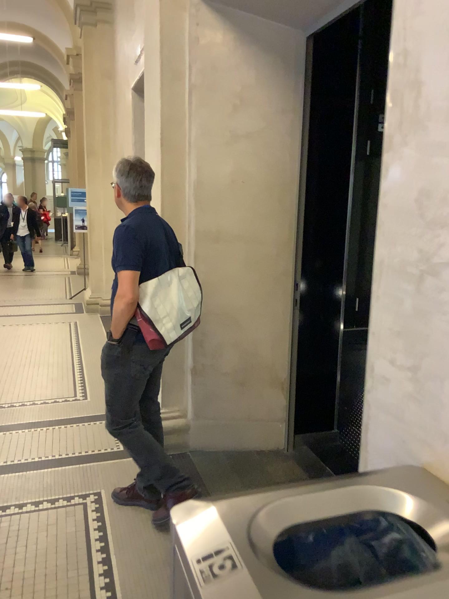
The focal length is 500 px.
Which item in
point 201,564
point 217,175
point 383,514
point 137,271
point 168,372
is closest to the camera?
point 201,564

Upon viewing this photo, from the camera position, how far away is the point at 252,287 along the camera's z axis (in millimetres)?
3074

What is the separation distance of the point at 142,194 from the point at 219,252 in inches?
32.1

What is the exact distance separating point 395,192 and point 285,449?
2449 millimetres

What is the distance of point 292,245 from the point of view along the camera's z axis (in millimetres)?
3031

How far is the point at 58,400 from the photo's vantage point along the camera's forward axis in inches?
156

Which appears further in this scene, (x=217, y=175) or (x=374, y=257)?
(x=217, y=175)

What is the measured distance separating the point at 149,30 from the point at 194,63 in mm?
421

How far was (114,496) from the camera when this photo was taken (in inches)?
106

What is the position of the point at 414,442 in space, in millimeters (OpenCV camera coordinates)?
(432, 331, 1138)

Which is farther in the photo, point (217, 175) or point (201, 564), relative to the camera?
point (217, 175)

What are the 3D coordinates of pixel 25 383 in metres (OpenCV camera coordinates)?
(-1.72, 0.74, 4.28)

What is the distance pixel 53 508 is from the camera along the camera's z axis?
2590mm

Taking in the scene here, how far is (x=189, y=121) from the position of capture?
2.89 metres

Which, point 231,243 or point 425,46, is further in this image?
point 231,243

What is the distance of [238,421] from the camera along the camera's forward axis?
10.6ft

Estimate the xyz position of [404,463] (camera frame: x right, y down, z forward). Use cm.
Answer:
(43, 39, 118)

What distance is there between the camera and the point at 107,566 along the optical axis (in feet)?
7.15

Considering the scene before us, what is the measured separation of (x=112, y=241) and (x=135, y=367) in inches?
23.4

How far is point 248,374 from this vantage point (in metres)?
3.18

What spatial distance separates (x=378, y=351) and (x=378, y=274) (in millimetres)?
195

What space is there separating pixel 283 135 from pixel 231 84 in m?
0.41

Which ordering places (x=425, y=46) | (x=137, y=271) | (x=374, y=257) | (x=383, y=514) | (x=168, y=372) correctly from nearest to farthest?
(x=383, y=514)
(x=425, y=46)
(x=374, y=257)
(x=137, y=271)
(x=168, y=372)
